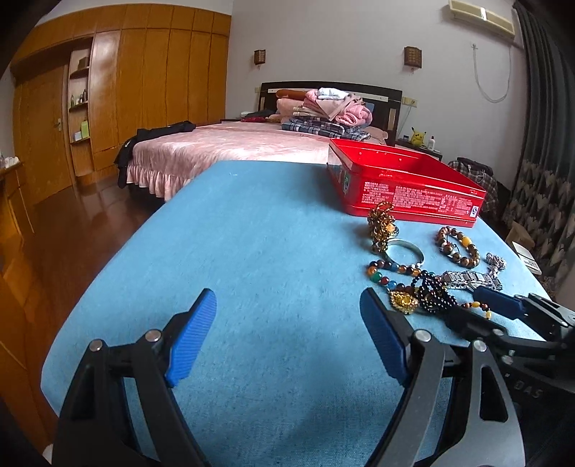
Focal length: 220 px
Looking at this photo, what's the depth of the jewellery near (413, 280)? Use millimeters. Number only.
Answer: 161
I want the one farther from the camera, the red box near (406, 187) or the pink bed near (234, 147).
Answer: pink bed
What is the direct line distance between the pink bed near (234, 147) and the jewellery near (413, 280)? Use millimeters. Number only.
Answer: 817
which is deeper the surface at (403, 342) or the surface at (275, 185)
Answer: surface at (275, 185)
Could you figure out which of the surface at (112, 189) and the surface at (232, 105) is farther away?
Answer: surface at (232, 105)
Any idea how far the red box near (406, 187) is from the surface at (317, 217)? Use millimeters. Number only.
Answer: 124
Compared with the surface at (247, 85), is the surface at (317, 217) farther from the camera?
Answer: no
